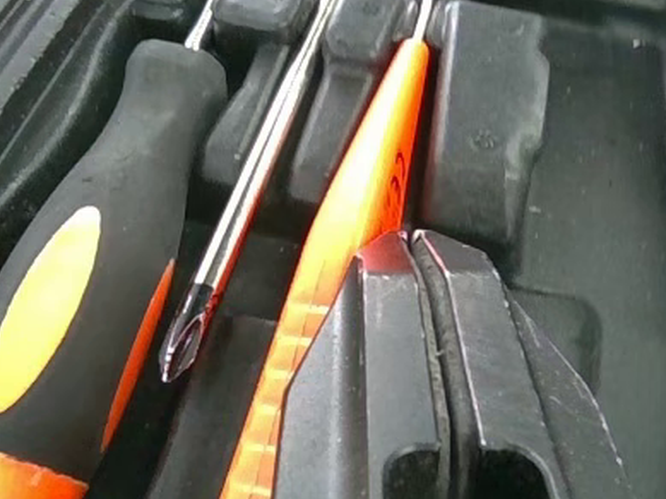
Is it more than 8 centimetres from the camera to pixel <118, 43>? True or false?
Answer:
true
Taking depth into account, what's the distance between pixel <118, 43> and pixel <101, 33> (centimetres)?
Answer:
approx. 0.4 centimetres
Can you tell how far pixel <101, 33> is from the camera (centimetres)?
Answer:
approx. 12.6 centimetres
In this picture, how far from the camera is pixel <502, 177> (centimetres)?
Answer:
approx. 11.0 centimetres
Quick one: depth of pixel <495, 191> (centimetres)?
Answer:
approx. 11.0 centimetres
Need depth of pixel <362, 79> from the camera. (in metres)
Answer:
approx. 0.122 metres
